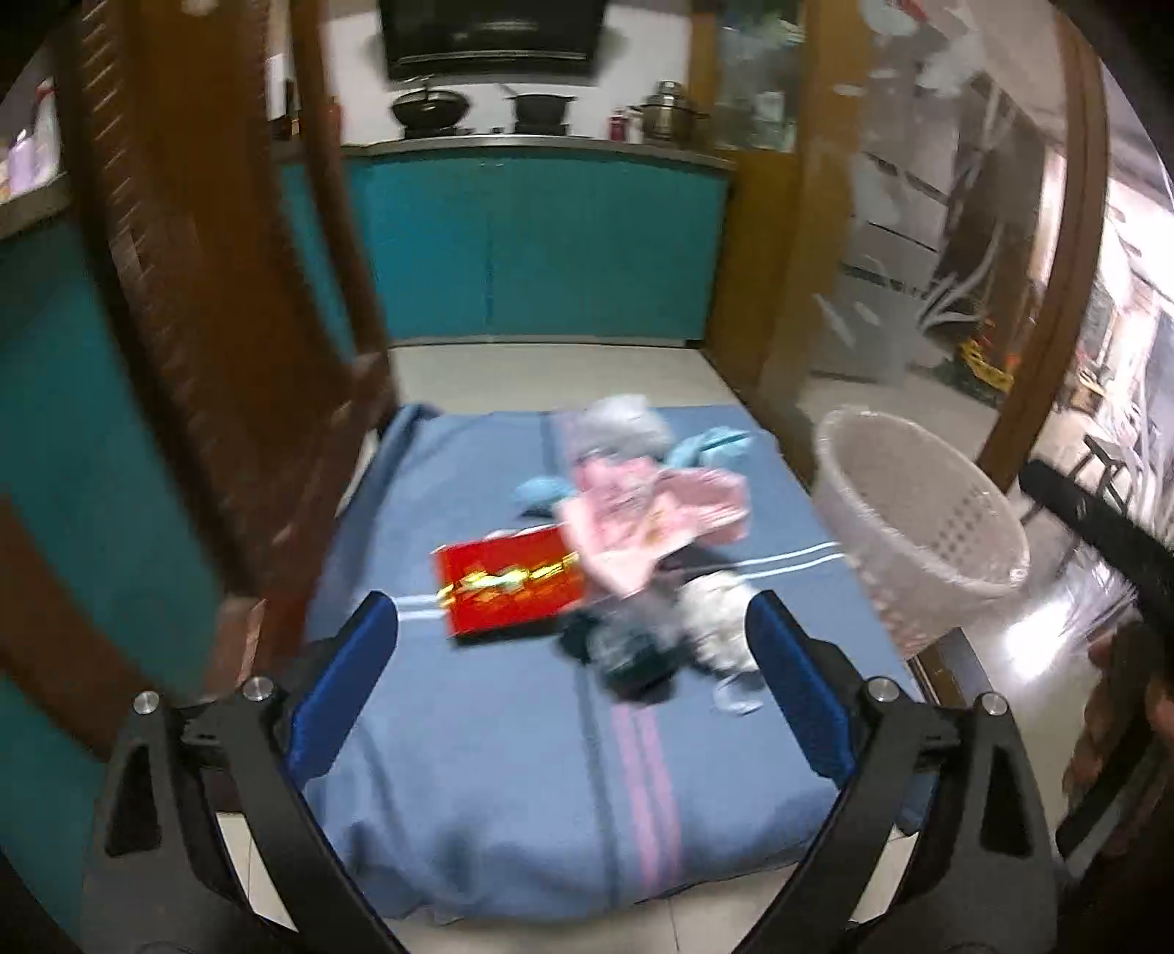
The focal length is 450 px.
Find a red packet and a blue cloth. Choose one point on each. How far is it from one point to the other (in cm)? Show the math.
Red packet: pixel (515, 577), depth ≈ 26.6 cm
Blue cloth: pixel (491, 783), depth ≈ 19.6 cm
Offset in the image plane ≈ 10.2 cm
Depth offset = 26.6 - 19.6 = 7.0 cm
Total distance = √(offset in the image plane² + depth offset²) = √(10.2² + 7.0²) = 12.4 cm
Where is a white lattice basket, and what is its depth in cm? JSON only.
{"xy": [931, 558], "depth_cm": 26.0}
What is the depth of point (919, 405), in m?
0.690
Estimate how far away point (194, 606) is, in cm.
14.4
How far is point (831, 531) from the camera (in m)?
0.356
